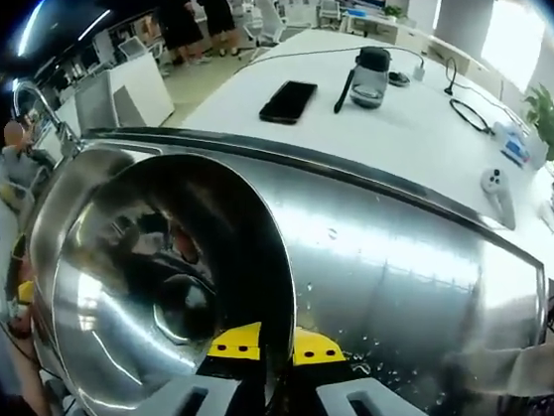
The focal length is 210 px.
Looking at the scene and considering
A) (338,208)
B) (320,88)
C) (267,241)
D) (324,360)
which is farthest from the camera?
(320,88)

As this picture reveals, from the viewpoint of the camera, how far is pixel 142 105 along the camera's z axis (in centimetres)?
140.5

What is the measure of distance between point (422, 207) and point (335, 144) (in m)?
0.170

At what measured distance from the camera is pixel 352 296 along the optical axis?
6.34 inches

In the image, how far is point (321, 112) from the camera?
0.366 meters

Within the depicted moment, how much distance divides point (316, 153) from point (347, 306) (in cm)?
16.9

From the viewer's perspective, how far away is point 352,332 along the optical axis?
0.476 feet

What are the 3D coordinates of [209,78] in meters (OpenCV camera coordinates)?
(-0.825, -1.614, 2.154)

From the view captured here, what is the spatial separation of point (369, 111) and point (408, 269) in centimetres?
33.2

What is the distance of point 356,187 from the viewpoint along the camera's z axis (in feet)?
0.715

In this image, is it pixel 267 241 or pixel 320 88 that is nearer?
pixel 267 241

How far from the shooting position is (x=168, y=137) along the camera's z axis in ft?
0.947

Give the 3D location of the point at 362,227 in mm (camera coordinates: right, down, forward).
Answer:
(84, 19, 193)

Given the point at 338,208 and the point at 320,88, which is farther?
the point at 320,88

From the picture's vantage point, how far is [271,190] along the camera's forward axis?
0.224 metres

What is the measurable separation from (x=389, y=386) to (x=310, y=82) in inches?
22.00

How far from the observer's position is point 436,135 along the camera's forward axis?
1.088 ft

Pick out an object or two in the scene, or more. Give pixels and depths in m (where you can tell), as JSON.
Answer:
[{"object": "dark phone", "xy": [288, 101], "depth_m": 0.380}, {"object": "white table", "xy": [389, 128], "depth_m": 0.338}, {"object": "steel bowl", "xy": [151, 277], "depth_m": 0.163}, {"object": "wet steel bench", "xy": [399, 267], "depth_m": 0.168}, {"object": "water bottle", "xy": [369, 76]}]
